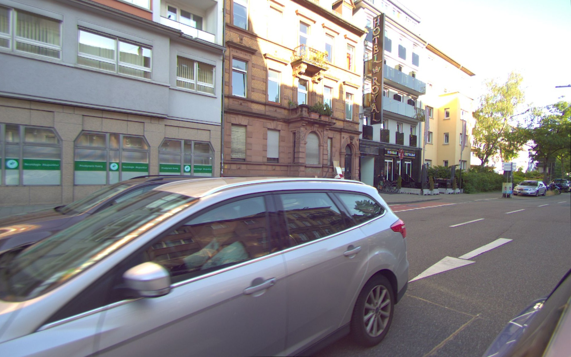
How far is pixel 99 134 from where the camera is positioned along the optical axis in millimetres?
13465

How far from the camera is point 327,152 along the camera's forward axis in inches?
820

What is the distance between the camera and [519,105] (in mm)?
32770

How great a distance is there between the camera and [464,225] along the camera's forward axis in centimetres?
930

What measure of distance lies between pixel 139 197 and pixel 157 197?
0.23 meters

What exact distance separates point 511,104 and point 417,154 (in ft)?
39.8

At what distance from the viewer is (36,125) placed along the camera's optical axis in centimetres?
1165

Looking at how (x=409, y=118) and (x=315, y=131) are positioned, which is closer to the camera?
(x=315, y=131)

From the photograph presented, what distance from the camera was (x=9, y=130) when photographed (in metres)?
11.6

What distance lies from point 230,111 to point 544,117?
3382 centimetres

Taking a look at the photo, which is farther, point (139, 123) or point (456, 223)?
point (139, 123)

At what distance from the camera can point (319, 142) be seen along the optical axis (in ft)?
67.6

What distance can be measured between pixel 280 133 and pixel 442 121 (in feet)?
79.1

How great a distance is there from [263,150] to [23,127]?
1146 centimetres

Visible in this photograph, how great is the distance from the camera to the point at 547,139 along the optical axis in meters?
31.4

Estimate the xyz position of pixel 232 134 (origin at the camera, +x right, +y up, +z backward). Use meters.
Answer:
(-2.93, 2.29, -17.50)

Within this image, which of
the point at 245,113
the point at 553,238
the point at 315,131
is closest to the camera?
the point at 553,238

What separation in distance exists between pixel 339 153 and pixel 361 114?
14.1 ft

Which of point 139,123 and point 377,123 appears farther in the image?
point 377,123

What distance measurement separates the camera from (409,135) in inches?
1191

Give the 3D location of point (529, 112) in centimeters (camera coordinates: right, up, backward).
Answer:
(2894, 705, -3454)

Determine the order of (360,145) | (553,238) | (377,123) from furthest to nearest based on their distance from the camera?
(377,123) → (360,145) → (553,238)

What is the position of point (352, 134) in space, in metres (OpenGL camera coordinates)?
(5.67, 3.11, -23.75)
